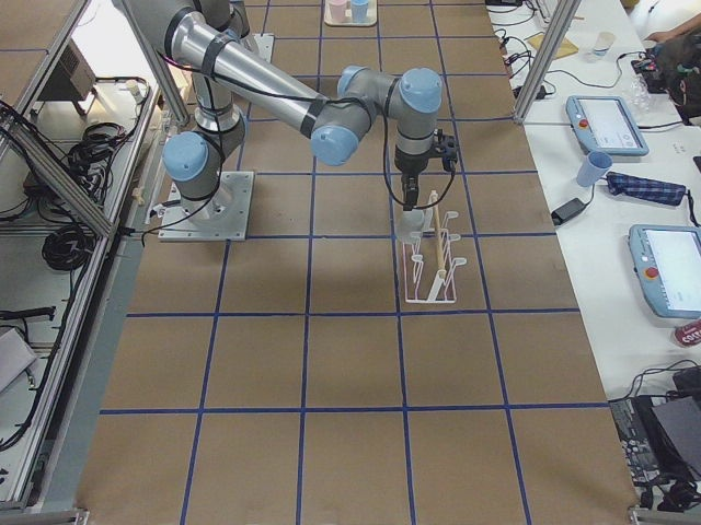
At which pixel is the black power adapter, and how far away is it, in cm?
(564, 212), 127.9 cm
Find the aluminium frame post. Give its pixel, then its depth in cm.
(560, 21), 110.3 cm
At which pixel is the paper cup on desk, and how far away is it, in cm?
(604, 43), 167.3 cm
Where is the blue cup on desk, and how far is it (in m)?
(596, 163), 1.301 m
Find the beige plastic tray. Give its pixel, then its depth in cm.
(371, 20), 169.9 cm
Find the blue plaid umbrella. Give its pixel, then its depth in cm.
(617, 183), 133.2 cm
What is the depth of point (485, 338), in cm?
102.5
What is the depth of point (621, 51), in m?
1.72
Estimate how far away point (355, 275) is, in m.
1.12
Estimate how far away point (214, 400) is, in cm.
95.7
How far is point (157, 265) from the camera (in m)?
1.13
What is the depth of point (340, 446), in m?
0.91
